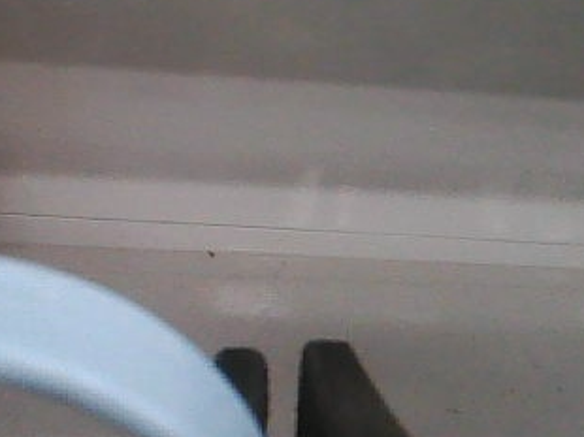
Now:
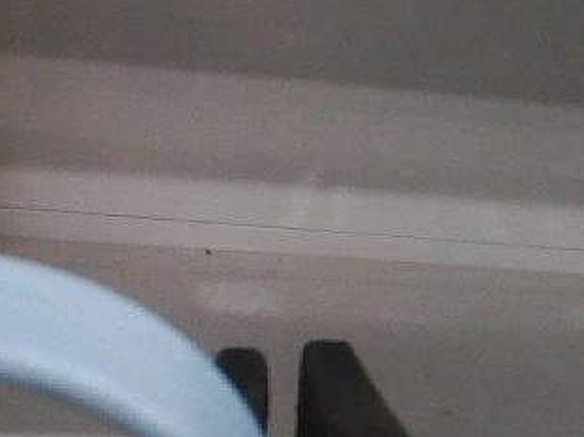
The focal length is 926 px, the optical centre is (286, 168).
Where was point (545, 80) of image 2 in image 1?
[545, 75]
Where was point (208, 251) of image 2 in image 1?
[211, 254]
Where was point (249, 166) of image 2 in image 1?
[250, 168]
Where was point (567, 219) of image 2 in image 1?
[571, 214]
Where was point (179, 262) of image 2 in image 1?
[183, 266]
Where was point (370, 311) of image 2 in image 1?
[374, 311]
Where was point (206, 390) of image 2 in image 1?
on the gripper
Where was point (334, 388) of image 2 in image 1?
on the gripper
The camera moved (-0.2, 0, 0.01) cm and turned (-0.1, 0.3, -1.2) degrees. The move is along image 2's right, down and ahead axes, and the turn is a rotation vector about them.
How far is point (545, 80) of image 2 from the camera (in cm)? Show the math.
In image 1: (545, 75)
Lens distortion: small
With the camera's turn undone = (545, 75) rotated by (0.1, -0.3, 1.2) degrees = (542, 79)
Parallax in x = 542 - 545 = -3 px, too small to triangulate
Depth ≈ 60.2 cm
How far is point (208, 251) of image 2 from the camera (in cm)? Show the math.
In image 1: (211, 254)
Lens distortion: small
With the camera's turn undone = (211, 254) rotated by (0.1, -0.3, 1.2) degrees = (204, 251)
Parallax in x = 204 - 208 = -4 px, too small to triangulate
Depth ≈ 61.4 cm
